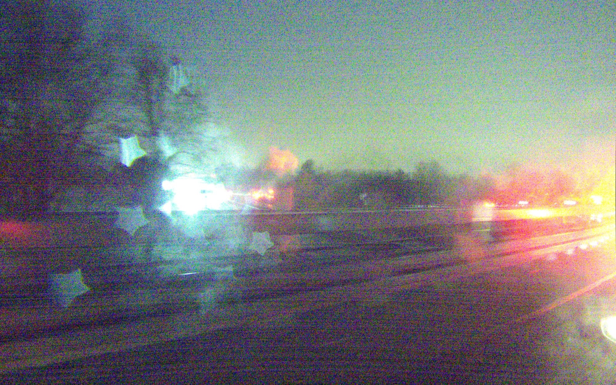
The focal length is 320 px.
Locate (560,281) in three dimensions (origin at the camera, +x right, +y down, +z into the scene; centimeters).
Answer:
(459, 152, 578)

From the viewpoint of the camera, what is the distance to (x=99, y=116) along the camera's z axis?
19846 millimetres

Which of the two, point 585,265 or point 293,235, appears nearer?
point 293,235

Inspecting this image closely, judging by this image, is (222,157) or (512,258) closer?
(512,258)

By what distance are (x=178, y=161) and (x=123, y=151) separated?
4.50 metres

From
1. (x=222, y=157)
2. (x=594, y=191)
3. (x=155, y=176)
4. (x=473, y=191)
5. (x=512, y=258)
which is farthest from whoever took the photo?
(x=594, y=191)

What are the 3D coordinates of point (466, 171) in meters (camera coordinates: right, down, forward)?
(2.11, -0.31, 4.29)

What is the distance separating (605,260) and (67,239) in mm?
10832

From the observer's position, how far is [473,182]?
436cm

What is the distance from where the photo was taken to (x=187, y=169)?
18.1 meters

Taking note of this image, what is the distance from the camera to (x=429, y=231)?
3.97 m

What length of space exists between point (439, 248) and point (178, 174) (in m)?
19.7

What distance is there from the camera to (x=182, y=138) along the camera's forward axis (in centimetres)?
1870

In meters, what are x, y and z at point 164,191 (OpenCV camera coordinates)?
(-10.18, -0.24, 22.04)

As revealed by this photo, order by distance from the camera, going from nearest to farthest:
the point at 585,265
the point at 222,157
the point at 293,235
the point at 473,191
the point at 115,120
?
1. the point at 293,235
2. the point at 473,191
3. the point at 585,265
4. the point at 115,120
5. the point at 222,157

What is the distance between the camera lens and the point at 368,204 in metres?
72.3

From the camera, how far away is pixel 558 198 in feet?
179

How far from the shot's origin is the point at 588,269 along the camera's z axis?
679 centimetres

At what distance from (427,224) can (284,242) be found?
2.03 m

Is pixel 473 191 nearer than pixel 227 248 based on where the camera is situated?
No

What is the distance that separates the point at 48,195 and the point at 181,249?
2225 centimetres

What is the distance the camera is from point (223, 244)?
2.56 metres

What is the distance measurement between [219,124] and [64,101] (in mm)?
9685
